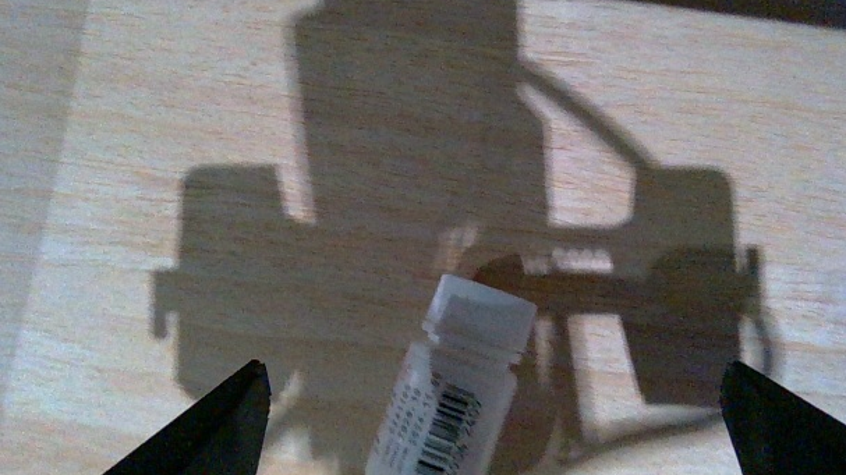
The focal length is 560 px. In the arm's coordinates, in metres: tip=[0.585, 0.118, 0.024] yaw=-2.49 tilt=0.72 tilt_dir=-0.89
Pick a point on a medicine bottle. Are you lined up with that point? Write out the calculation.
Medicine bottle: pixel (450, 406)
Spot straight below the gripper: (484, 380)
Error right in the picture: about -0.008 m
Error up in the picture: about -0.005 m
Picture right, in the arm's axes = (cos(yaw), sin(yaw)) = (cos(-2.49), sin(-2.49)) = (-0.795, -0.606)
Picture up, in the arm's axes = (-sin(yaw), cos(yaw)) = (0.606, -0.795)
Move = error right * picture right + error up * picture up = -0.008 * (-0.795, -0.606) + (-0.005) * (0.606, -0.795) = (0.003, 0.009) m
Target = tip + move = (0.585, 0.118) + (0.003, 0.009) = (0.588, 0.127) m
Length of the move = sqrt(0.003^2 + 0.009^2) = 0.009 m
Lined up (within 0.02 m)? 0.009 < 0.02, so yes
